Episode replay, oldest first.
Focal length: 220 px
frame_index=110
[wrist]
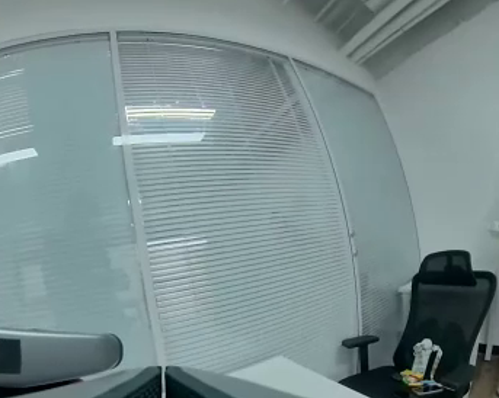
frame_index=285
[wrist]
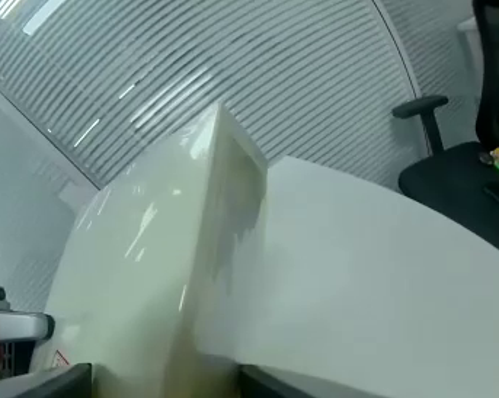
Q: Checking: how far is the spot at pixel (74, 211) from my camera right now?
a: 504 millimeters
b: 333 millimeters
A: a
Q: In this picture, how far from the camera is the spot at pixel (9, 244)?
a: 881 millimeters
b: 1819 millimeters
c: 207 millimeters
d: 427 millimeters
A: d
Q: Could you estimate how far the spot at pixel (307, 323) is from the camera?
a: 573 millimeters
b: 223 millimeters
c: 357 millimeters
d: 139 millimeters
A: b
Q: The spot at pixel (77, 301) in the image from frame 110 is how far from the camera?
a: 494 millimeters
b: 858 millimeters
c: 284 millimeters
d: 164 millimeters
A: a
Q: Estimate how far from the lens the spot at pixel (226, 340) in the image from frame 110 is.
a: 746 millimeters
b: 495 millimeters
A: a
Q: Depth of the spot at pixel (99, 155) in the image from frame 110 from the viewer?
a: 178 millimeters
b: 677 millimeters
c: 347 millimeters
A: b
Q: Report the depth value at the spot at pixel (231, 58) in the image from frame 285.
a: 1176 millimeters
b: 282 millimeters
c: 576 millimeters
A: c
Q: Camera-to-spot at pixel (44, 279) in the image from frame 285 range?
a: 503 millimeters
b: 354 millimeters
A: a
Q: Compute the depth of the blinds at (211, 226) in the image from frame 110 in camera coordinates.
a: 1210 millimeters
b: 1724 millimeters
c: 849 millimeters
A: c
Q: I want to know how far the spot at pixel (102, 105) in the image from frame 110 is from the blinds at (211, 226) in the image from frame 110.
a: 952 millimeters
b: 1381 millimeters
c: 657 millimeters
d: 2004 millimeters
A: c
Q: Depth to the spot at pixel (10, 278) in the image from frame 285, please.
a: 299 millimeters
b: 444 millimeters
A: b
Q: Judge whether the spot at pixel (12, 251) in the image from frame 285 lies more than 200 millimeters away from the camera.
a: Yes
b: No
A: a
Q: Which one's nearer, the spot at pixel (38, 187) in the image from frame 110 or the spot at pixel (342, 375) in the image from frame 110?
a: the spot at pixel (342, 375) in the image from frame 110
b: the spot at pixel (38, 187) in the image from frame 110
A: b
